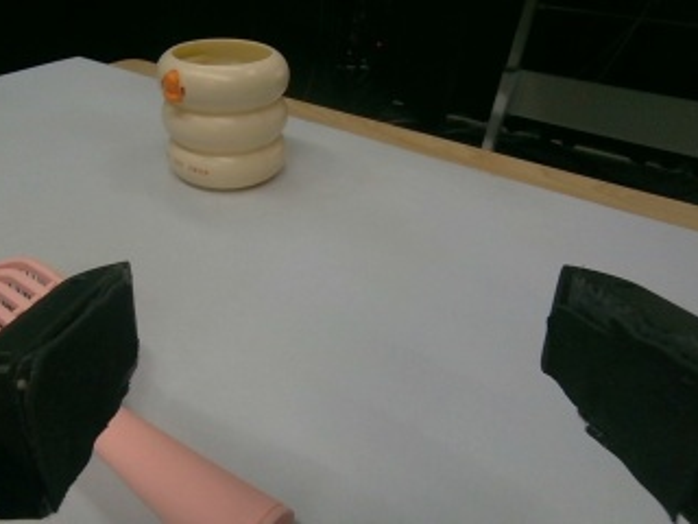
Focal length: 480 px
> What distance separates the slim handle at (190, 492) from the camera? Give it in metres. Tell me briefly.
0.168 meters.
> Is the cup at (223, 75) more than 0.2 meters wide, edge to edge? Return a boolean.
false
